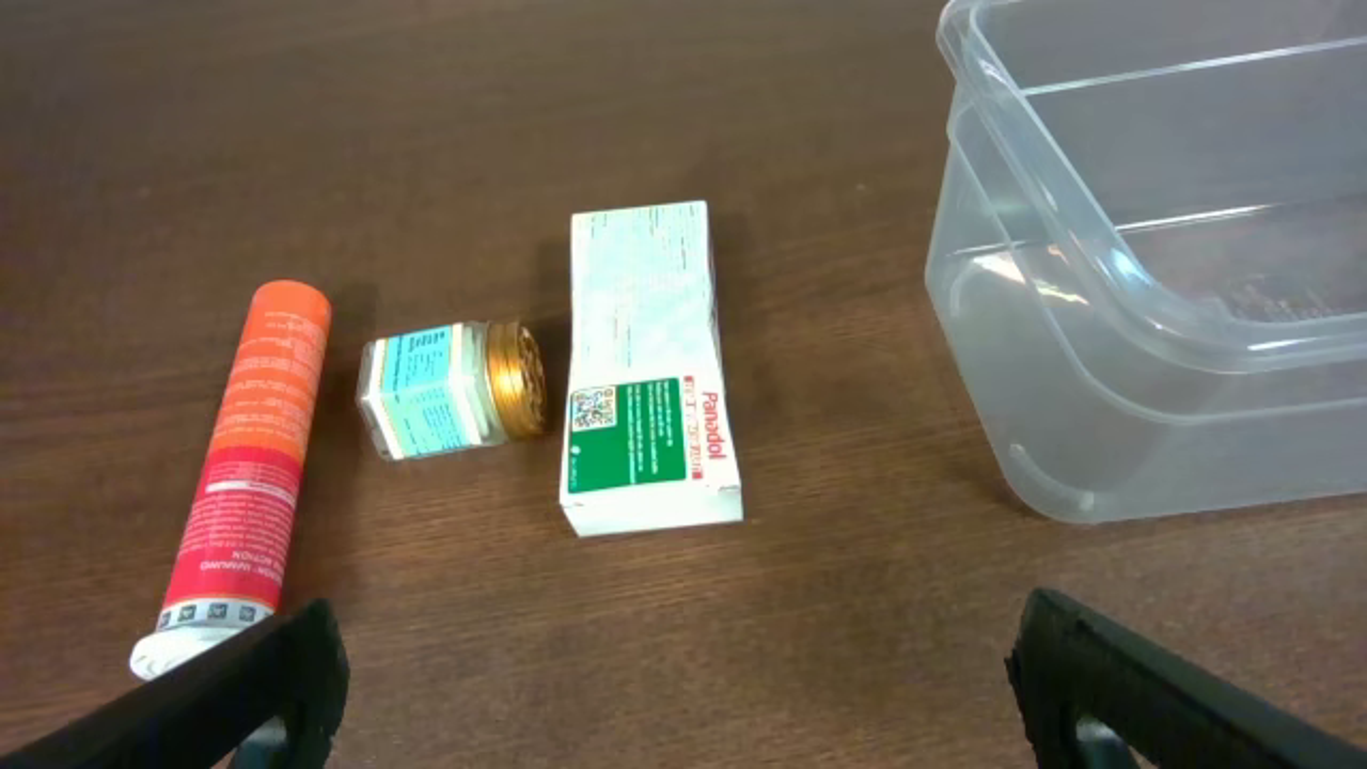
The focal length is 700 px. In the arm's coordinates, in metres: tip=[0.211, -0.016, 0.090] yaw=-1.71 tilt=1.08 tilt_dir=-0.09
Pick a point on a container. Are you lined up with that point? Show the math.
Container: pixel (1118, 131)
Where the gripper would land, going straight down: (718, 749)
Gap right in the picture ~ 0.142 m
Gap up in the picture ~ 0.180 m
Picture right, in the arm's axes = (cos(yaw), sin(yaw)) = (cos(-1.71), sin(-1.71)) = (-0.139, -0.990)
Picture up, in the arm's axes = (-sin(yaw), cos(yaw)) = (0.990, -0.139)
Move = gap right * picture right + gap up * picture up = 0.142 * (-0.139, -0.990) + 0.180 * (0.990, -0.139) = (0.158, -0.166) m
New position = tip + move = (0.211, -0.016) + (0.158, -0.166) = (0.369, -0.182) m
Distance to move = sqrt(0.158**2 + (-0.166)**2) = 0.229 m
Lined up (within 0.02 m)? 0.229 >= 0.02, so no
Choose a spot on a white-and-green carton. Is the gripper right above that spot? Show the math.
White-and-green carton: pixel (648, 468)
Where the gripper would land, going straight down: (718, 749)
Gap right in the picture ~ -0.018 m
Gap up in the picture ~ 0.068 m
Picture right, in the arm's axes = (cos(yaw), sin(yaw)) = (cos(-1.71), sin(-1.71)) = (-0.139, -0.990)
Picture up, in the arm's axes = (-sin(yaw), cos(yaw)) = (0.990, -0.139)
Move = gap right * picture right + gap up * picture up = -0.018 * (-0.139, -0.990) + 0.068 * (0.990, -0.139) = (0.070, 0.008) m
New position = tip + move = (0.211, -0.016) + (0.070, 0.008) = (0.281, -0.008) m
Distance to move = sqrt(0.070**2 + 0.008**2) = 0.070 m
Lined up (within 0.02 m)? 0.070 >= 0.02, so no
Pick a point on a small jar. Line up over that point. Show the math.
Small jar: pixel (453, 377)
Where the gripper would land, going straight down: (718, 749)
Gap right in the picture ~ -0.077 m
Gap up in the picture ~ 0.097 m
Picture right, in the arm's axes = (cos(yaw), sin(yaw)) = (cos(-1.71), sin(-1.71)) = (-0.139, -0.990)
Picture up, in the arm's axes = (-sin(yaw), cos(yaw)) = (0.990, -0.139)
Move = gap right * picture right + gap up * picture up = -0.077 * (-0.139, -0.990) + 0.097 * (0.990, -0.139) = (0.107, 0.063) m
New position = tip + move = (0.211, -0.016) + (0.107, 0.063) = (0.318, 0.047) m
Distance to move = sqrt(0.107**2 + 0.063**2) = 0.124 m
Lined up to begin with (within 0.02 m)? 0.124 >= 0.02, so no
